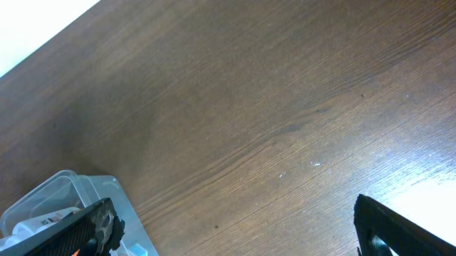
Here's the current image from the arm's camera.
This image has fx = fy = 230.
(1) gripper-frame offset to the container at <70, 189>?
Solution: left: 22.5 cm, down: 14.6 cm and forward: 18.8 cm
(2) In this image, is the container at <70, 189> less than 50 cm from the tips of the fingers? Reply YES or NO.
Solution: YES
